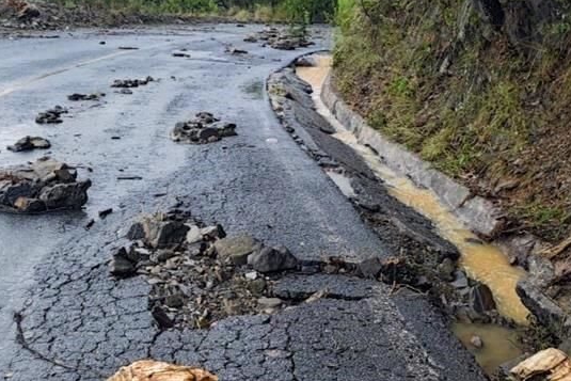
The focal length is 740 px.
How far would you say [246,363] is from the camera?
11.0 ft

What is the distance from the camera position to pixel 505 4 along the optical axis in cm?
817

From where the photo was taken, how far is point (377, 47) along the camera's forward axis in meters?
12.3

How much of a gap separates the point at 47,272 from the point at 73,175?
1772mm

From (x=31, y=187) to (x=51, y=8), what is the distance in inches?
855

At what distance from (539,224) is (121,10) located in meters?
26.6

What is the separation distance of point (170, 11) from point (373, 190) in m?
32.0

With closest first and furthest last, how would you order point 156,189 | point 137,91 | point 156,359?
point 156,359 → point 156,189 → point 137,91

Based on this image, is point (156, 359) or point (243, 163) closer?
point (156, 359)

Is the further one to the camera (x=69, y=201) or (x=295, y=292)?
(x=69, y=201)

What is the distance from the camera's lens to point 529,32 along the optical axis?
7849 mm

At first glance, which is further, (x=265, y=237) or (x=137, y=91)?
(x=137, y=91)

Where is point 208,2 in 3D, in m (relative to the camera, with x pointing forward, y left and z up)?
(43.96, 4.53, 11.01)

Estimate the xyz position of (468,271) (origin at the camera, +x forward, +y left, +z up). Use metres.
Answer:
(5.34, -1.32, -0.59)

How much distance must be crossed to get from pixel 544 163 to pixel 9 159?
4.81m

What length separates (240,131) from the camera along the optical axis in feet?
28.7

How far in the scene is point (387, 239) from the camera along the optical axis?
5.44 m

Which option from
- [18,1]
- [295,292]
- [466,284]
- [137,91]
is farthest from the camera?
[18,1]

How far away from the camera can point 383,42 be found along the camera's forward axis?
12104 millimetres

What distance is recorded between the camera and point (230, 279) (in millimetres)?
4262

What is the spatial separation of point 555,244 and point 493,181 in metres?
1.39

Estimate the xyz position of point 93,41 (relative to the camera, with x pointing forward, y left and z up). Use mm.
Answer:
(19532, 5053, 3915)

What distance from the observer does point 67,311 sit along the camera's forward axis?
12.6ft
